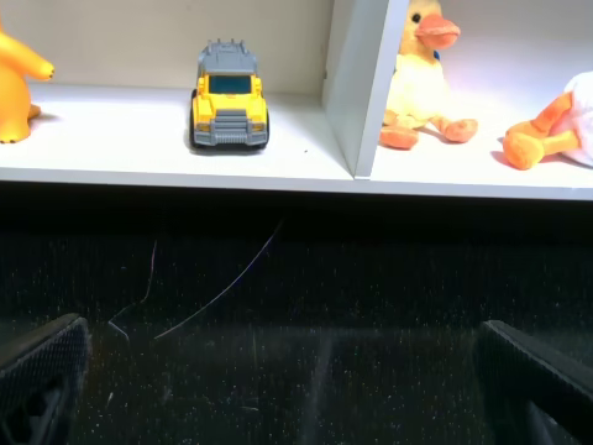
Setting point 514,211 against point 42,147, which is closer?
point 42,147

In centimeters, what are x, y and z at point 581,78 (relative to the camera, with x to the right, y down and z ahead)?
(22.9, -11.7, 34.7)

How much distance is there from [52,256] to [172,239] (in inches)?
4.10

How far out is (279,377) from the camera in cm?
25.9

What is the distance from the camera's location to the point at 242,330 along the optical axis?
0.288 metres

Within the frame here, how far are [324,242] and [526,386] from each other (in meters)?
0.307

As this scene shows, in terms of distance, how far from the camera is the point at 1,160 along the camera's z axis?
0.273 meters

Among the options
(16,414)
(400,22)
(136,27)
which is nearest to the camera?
(16,414)

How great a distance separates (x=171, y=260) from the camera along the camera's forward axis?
34.2cm

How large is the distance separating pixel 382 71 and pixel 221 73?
12.2cm

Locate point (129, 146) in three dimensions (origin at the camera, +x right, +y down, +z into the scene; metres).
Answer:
(-0.135, -0.061, 0.310)

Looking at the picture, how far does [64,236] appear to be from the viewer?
0.351 meters

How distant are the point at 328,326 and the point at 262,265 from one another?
84 millimetres

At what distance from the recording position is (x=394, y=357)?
0.936ft

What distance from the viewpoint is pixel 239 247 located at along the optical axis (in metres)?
0.368

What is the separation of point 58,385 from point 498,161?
1.157ft

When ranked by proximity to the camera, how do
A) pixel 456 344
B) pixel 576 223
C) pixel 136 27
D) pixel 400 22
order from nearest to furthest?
pixel 400 22 → pixel 456 344 → pixel 136 27 → pixel 576 223

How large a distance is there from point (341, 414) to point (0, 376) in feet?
0.699

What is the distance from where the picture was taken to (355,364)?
0.277 metres

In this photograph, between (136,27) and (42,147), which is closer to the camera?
(42,147)

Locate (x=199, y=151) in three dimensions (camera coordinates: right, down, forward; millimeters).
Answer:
(-77, -56, 312)

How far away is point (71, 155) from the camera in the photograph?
28.9 cm

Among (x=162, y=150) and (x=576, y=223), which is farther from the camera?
(x=576, y=223)
